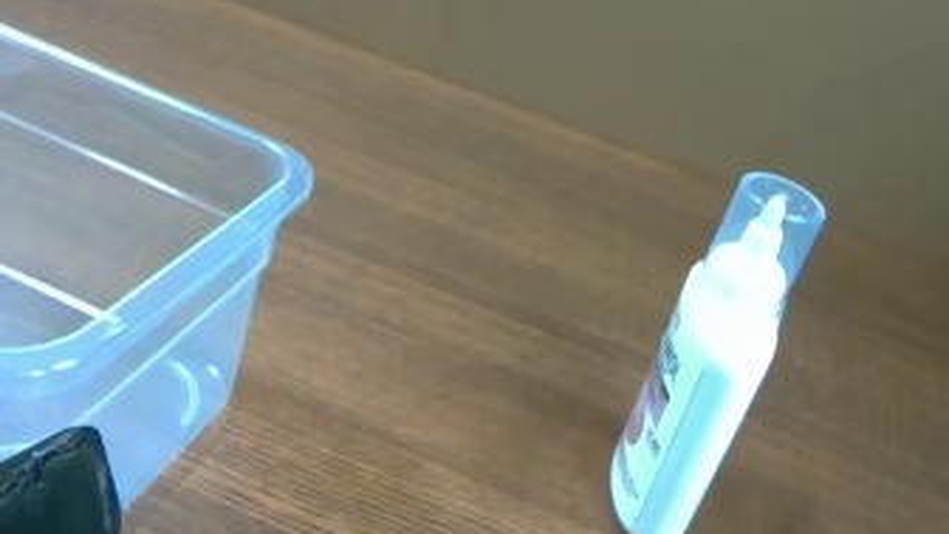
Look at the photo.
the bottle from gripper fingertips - 0.21 metres
